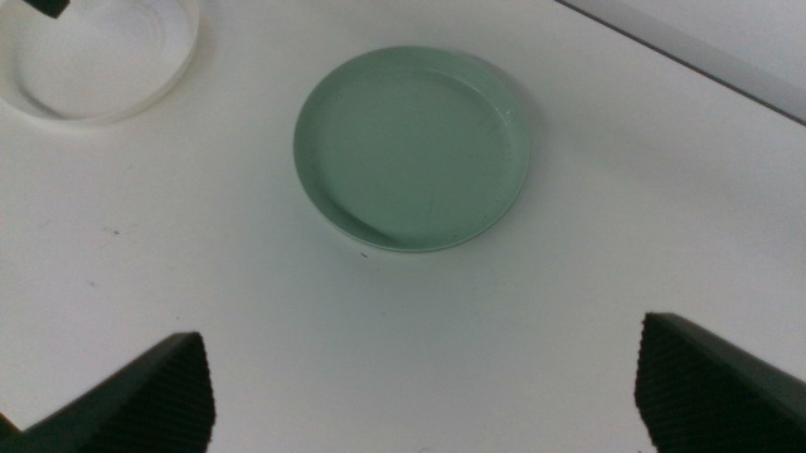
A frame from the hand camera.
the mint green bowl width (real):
188 mm
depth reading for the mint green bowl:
471 mm
